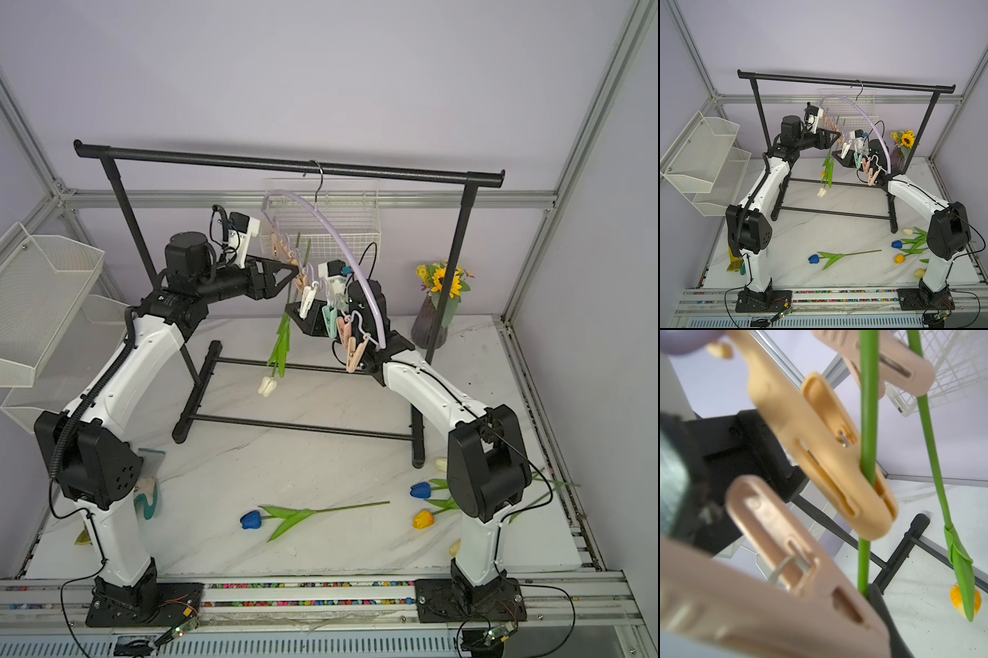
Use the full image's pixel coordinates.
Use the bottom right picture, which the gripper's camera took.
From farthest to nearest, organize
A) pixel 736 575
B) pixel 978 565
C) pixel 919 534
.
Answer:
pixel 919 534
pixel 978 565
pixel 736 575

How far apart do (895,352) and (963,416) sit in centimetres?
34.0

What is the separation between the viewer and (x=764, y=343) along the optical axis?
1.804ft

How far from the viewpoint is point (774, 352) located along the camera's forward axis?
1.834ft

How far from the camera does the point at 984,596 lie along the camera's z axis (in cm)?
27.3

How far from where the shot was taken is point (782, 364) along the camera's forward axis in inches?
22.52

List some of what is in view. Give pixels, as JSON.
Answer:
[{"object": "blurred pink pin", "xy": [736, 600]}]

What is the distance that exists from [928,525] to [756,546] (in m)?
0.466

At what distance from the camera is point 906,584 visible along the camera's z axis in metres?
0.398

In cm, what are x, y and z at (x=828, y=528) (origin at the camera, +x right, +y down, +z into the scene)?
(1.1, 6.4, 37.1)

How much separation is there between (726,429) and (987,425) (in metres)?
0.397

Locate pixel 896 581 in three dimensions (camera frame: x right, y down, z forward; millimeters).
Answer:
(177, 195, 421)

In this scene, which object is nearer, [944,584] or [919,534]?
[944,584]

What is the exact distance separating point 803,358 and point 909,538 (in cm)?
52.7

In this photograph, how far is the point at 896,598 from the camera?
0.399 meters

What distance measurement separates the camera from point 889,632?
64mm

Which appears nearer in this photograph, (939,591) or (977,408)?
(977,408)

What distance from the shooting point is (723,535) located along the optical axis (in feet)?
0.379
